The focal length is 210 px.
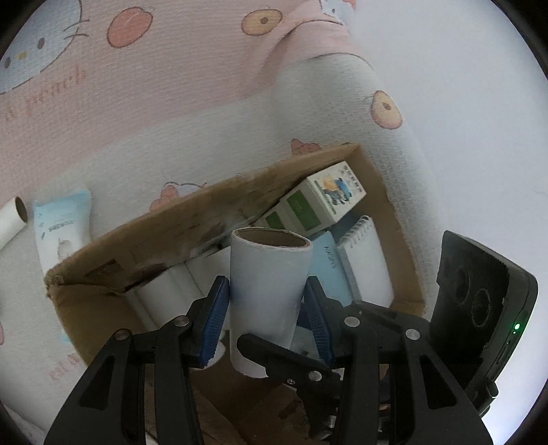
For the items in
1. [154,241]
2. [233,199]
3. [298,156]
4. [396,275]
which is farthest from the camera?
[396,275]

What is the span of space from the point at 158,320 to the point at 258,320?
133 mm

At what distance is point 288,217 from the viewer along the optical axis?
220 mm

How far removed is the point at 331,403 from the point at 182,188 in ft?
0.998

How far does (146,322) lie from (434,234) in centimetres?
36.6

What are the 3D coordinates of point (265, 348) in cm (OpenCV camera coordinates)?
(-0.3, 6.7, 10.3)

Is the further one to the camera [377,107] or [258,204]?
[377,107]

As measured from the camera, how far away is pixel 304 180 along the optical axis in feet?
0.610

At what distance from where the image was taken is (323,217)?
18.8cm

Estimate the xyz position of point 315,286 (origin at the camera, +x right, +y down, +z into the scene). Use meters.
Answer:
(0.024, 0.031, 0.108)

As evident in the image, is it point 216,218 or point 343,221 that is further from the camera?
point 343,221

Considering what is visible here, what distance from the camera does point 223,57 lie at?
0.265 metres

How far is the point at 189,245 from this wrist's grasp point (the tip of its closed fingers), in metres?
0.076

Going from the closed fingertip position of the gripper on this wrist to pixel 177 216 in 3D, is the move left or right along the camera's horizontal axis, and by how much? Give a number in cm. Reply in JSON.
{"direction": "left", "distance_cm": 4.6}

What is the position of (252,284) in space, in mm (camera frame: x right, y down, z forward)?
(-9, 29, 105)

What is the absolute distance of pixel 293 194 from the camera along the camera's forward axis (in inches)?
7.93

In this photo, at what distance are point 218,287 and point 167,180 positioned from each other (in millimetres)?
235

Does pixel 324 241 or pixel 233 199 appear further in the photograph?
pixel 324 241

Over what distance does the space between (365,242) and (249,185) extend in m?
0.165

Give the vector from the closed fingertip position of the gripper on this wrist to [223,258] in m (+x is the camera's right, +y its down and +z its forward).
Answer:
(-0.047, -0.004, 0.073)

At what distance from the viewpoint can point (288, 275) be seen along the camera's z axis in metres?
0.104

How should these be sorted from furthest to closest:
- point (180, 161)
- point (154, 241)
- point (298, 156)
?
point (180, 161), point (298, 156), point (154, 241)

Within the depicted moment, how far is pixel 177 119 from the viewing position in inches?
11.67

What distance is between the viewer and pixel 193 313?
3.32 inches

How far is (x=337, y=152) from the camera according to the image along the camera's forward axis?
0.196 metres

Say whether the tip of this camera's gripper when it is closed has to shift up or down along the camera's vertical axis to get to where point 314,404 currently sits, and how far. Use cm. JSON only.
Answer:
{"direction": "down", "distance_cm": 5.2}

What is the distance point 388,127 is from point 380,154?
0.135 feet
